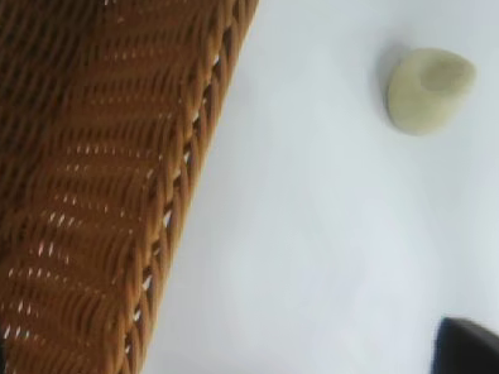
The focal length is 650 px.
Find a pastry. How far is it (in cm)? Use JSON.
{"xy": [427, 89], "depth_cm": 42.5}
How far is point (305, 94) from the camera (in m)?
0.41
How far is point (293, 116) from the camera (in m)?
0.40
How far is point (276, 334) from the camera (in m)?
0.40
